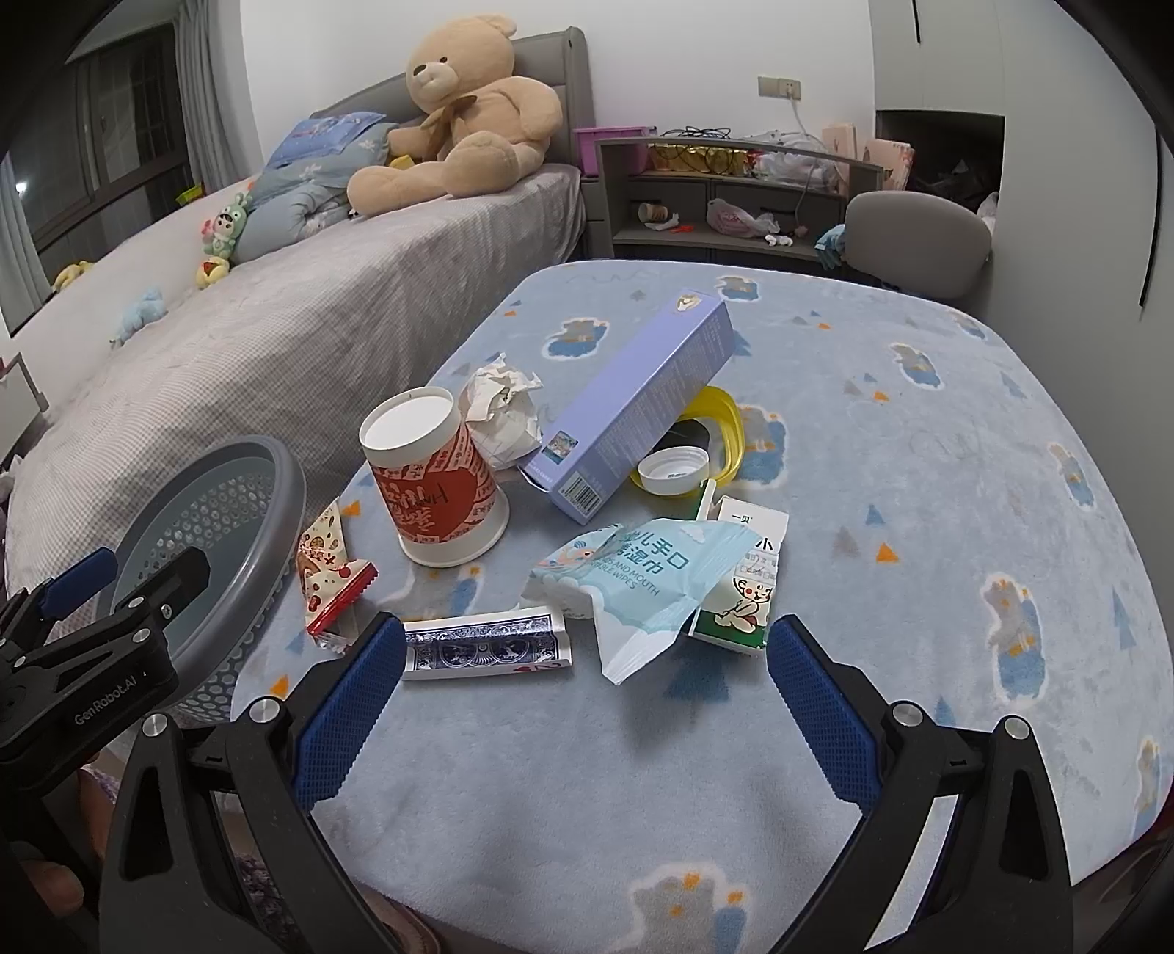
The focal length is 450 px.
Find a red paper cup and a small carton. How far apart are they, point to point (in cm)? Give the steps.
Red paper cup: at (450, 511), depth ~ 22.4 cm
Small carton: at (617, 419), depth ~ 23.0 cm
Difference across the image ~ 9.8 cm
Depth difference = 23.0 - 22.4 = 0.6 cm
Total distance = sqrt(difference across the image**2 + depth difference**2) = sqrt(9.8**2 + 0.6**2) = 9.8 cm
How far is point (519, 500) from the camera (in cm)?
27.5
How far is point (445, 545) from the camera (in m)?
0.235
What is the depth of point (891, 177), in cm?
97.3
